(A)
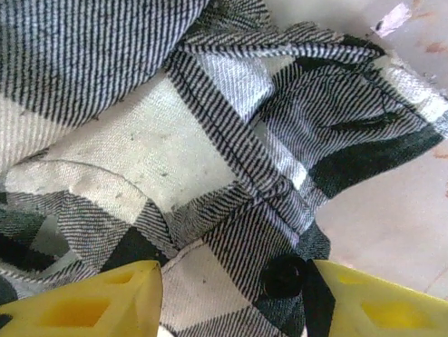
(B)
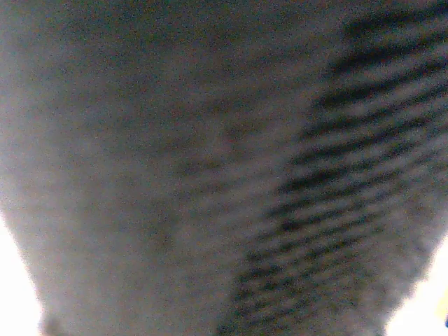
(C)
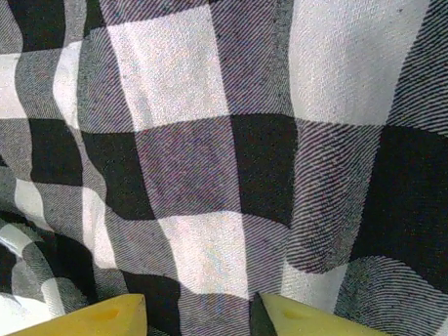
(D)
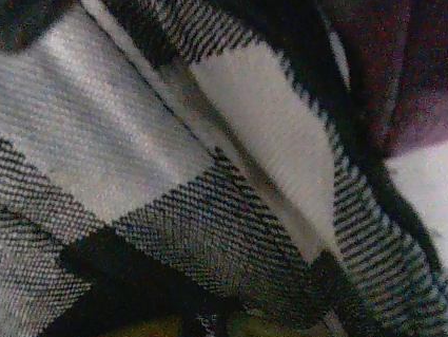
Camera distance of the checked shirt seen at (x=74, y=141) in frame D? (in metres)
0.064

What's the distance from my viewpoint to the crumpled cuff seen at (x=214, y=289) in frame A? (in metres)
0.094

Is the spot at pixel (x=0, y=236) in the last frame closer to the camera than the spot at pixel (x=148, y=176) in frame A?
yes

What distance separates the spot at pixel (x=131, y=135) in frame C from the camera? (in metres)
0.153

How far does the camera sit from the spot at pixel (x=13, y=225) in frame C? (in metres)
0.252

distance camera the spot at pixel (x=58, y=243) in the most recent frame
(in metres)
0.072

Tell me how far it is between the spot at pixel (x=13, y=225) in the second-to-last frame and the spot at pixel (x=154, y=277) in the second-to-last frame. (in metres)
0.133

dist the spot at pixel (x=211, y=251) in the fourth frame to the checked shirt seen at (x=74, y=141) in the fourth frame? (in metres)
0.030

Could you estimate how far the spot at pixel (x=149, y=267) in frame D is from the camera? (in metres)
0.077

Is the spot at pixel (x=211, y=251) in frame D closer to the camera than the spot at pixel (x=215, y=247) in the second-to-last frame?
yes

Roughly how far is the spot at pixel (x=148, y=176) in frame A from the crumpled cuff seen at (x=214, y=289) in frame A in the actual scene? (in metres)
0.034

